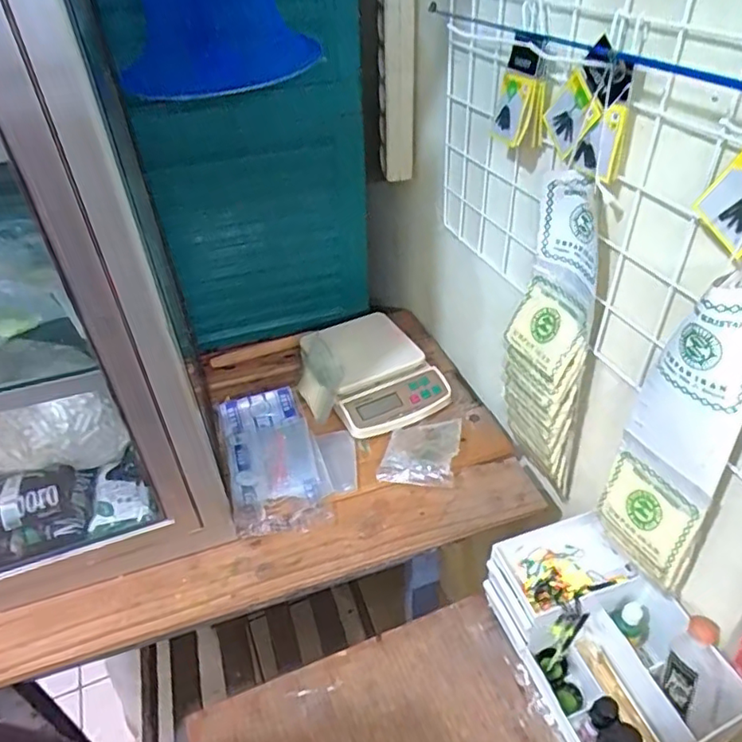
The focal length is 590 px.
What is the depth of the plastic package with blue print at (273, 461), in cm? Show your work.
Edges: (254, 394), (288, 530)
Actual size ≈ 18.4 cm
Apparent size = √((288 − 254)² + (530 − 394)²) = 140 px
Depth = focal length × actual size ÷ apparent size = 590 × 18.4 ÷ 140 = 77.5 cm
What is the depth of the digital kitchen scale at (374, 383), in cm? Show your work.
Edges: (308, 407), (437, 367)
Actual size ≈ 19.9 cm
Apparent size = √((437 − 308)² + (407 − 367)²) = 135 px
Depth = focal length × actual size ÷ apparent size = 590 × 19.9 ÷ 135 = 87.0 cm
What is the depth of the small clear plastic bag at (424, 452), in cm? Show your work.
Edges: (384, 452), (458, 452)
Actual size ≈ 9.6 cm
Apparent size = 458 − 384 = 74 px
Depth = focal length × actual size ÷ apparent size = 590 × 9.6 ÷ 74 = 76.5 cm
